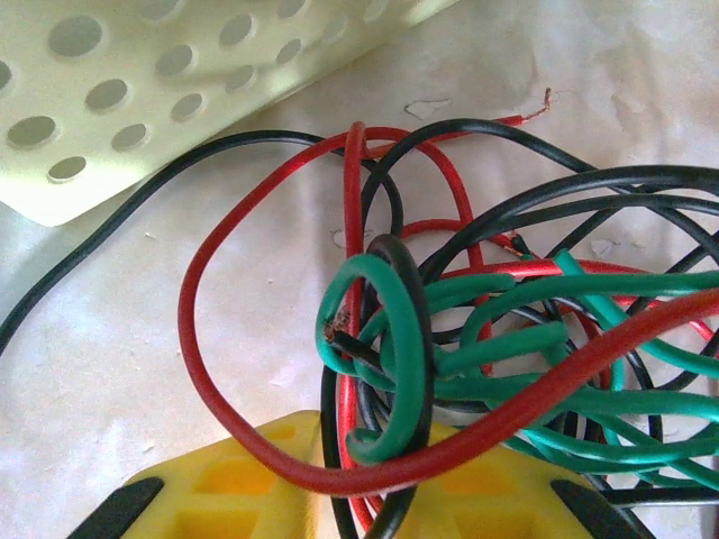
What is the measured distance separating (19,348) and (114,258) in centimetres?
2.9

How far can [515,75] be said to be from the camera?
153 mm

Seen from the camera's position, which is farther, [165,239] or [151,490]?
[165,239]

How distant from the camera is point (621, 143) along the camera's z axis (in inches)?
6.03

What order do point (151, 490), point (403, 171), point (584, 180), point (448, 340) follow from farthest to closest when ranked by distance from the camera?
point (403, 171), point (448, 340), point (584, 180), point (151, 490)

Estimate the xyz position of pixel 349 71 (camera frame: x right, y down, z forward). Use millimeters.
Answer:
(-1, -65, 141)

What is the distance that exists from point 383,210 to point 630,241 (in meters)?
0.08

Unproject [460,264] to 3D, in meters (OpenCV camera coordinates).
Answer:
(0.031, -0.003, 0.127)

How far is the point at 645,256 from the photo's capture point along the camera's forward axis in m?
0.14

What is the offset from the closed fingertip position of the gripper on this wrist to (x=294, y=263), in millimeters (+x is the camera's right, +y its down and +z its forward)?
(-16, -37, 27)

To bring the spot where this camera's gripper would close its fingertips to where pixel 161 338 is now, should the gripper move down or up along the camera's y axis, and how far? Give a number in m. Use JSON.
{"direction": "up", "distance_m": 0.018}

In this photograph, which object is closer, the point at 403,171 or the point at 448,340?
the point at 448,340

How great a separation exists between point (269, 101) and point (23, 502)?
0.377ft

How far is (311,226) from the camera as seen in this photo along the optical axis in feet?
0.41

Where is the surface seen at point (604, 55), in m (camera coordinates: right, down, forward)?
(0.094, -0.081, 0.163)

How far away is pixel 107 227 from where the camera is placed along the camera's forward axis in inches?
4.46

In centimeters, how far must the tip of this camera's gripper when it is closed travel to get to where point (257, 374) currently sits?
3.2

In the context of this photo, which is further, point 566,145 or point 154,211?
point 566,145

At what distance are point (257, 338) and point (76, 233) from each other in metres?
0.05

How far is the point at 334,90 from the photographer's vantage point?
0.14 m

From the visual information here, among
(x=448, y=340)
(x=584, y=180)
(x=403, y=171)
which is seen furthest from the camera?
(x=403, y=171)

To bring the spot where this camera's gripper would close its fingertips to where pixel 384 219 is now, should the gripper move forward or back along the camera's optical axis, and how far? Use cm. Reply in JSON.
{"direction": "forward", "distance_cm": 3.5}

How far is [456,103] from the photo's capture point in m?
0.14

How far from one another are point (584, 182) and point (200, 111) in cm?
8.9

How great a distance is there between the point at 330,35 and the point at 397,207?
0.162 feet

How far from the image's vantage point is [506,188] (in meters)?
0.14

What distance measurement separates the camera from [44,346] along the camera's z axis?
0.343 feet
